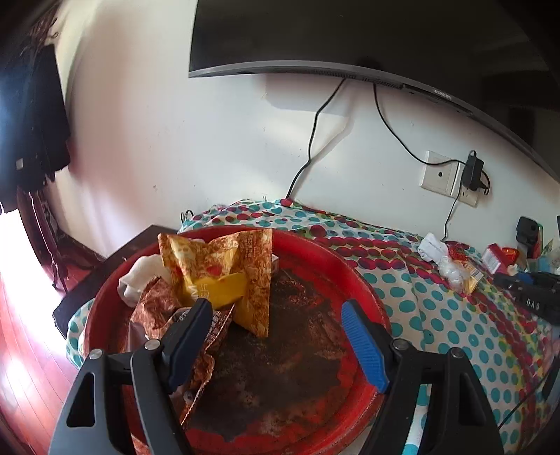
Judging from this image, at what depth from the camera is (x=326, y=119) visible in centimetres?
38.4

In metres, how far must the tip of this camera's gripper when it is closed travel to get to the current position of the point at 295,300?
0.137

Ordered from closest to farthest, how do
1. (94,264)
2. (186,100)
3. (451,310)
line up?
(451,310) → (186,100) → (94,264)

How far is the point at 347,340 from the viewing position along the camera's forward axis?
210mm

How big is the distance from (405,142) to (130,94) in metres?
0.798

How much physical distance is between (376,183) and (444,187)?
0.543 feet

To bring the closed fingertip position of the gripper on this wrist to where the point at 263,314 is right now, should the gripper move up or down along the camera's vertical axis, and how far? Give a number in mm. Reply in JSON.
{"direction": "down", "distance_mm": 43}

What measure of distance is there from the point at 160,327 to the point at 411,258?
411 millimetres

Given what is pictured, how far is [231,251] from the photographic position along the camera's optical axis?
220mm

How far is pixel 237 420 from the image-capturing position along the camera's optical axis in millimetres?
131

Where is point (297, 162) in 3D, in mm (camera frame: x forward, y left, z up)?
(449, -47, 172)

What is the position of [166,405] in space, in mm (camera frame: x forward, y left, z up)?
(42, 32, -47)

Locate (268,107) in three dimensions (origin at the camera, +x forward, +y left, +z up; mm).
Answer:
(403, 16, 289)

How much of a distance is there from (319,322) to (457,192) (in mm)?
428

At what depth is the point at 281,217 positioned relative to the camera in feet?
1.480

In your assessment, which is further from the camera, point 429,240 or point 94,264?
point 94,264

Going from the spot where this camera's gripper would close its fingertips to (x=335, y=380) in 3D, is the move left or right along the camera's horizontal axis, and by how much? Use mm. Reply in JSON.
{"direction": "right", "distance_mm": 57}

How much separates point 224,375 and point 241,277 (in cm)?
9.9

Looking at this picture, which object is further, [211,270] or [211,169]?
[211,169]

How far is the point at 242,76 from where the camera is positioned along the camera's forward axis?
37.7cm

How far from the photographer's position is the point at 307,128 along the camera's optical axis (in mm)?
405

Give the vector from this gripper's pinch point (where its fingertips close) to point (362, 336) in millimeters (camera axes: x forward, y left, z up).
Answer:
(-49, -38, -7)

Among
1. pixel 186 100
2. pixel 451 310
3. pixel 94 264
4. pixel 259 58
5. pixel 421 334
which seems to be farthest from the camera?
pixel 94 264

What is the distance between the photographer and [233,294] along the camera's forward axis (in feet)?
0.641

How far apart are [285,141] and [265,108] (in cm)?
8.9

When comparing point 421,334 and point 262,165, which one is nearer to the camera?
point 421,334

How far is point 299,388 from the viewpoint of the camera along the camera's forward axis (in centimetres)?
16.3
